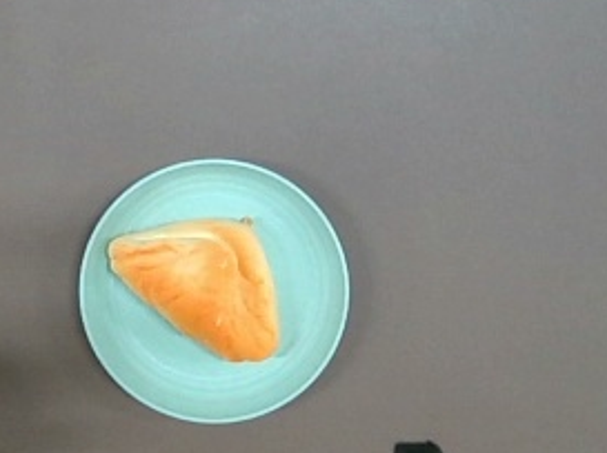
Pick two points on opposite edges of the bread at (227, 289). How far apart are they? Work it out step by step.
Real size ≈ 9.5 cm
Opposite edges: (146, 300), (274, 284)
Apparent size = √((274 - 146)² + (300 - 284)²) = 129 px
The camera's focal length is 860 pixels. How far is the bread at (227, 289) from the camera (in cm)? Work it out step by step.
Depth = focal length · real size / apparent size = 860 · 9.5 / 129 = 63.3 cm
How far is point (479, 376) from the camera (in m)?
0.663
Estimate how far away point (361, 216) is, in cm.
65.5
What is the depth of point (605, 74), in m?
0.646
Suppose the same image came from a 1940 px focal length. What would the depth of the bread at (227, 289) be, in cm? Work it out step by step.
Depth = focal length · real size / apparent size = 1940 · 9.5 / 129 = 142.9 cm
